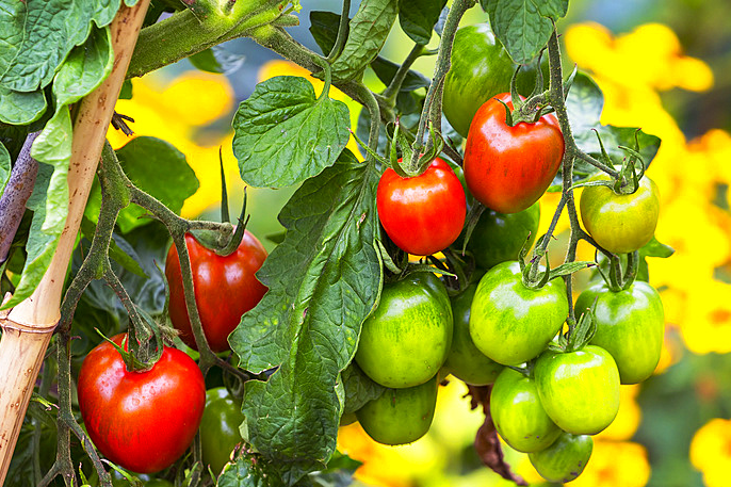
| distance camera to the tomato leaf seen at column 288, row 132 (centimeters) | 48.3 |
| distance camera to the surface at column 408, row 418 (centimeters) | 51.9 |
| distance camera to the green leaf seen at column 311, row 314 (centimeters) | 48.7 |
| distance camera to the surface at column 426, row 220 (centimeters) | 47.7 |
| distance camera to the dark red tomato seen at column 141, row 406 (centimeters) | 48.9 |
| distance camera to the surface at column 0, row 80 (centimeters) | 43.8 |
